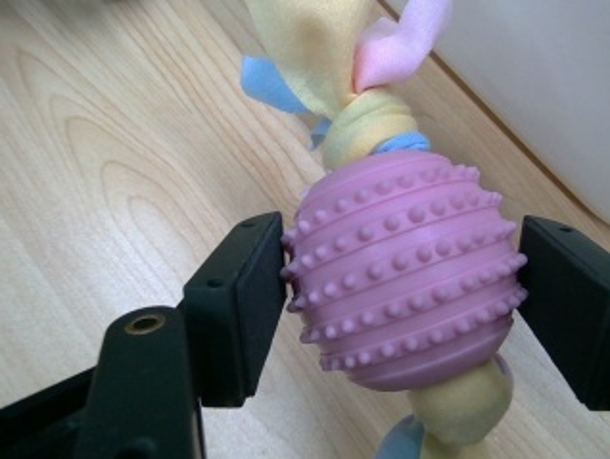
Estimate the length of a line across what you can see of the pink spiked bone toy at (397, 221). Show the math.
True size ≈ 4.8 cm
Endpoints: (287, 245), (499, 201)
Size in the image = √((499 - 287)² + (245 - 201)²) = 217 px
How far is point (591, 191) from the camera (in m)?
0.166
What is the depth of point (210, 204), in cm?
18.3
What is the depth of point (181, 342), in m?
0.063
